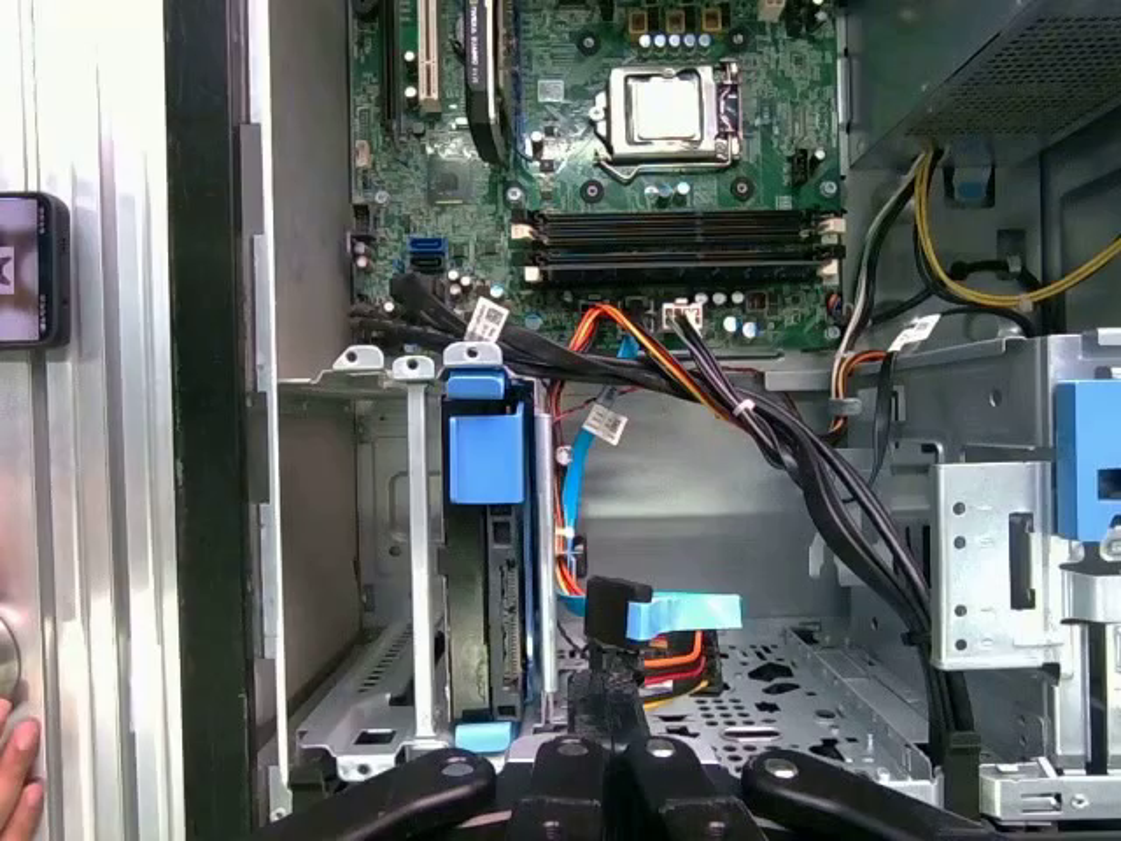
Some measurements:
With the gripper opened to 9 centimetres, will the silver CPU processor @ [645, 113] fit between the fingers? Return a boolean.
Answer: true
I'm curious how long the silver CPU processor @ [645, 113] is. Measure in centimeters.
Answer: 7.2 centimetres
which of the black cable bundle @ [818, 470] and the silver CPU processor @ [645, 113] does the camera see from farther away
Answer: the silver CPU processor
